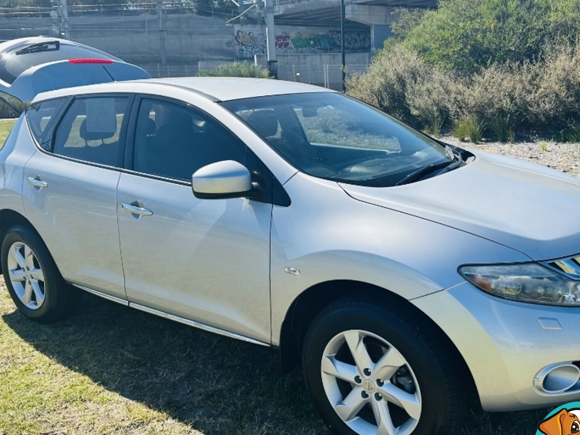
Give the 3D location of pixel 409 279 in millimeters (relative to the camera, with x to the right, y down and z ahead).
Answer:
(484, 249, 2513)

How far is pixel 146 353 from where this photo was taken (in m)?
4.05

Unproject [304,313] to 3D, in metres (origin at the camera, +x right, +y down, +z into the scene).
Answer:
(0.07, 0.46, 3.02)

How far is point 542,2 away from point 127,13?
164ft

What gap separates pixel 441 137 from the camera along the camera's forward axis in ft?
43.4

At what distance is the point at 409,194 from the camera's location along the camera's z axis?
2.88m

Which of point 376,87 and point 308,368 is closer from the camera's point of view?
point 308,368

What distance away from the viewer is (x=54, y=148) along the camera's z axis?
4293 millimetres

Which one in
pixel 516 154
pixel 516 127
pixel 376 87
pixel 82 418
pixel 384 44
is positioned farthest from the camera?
pixel 384 44

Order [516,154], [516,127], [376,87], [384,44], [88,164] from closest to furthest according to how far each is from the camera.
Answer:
[88,164]
[516,154]
[516,127]
[376,87]
[384,44]

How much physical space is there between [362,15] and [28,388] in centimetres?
5752

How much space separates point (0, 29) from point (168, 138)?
2277 inches

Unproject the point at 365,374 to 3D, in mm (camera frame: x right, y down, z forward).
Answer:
(327, 681, 2718)

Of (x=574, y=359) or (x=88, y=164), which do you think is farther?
(x=88, y=164)

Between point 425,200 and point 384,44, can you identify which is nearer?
point 425,200

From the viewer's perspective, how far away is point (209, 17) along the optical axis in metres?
61.3

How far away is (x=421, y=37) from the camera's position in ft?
64.2

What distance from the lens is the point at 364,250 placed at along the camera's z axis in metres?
2.64

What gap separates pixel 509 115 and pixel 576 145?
192 centimetres

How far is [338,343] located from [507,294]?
78 centimetres

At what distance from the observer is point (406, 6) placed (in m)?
58.9

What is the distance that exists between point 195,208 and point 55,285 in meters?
1.56

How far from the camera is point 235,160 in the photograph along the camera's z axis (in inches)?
129
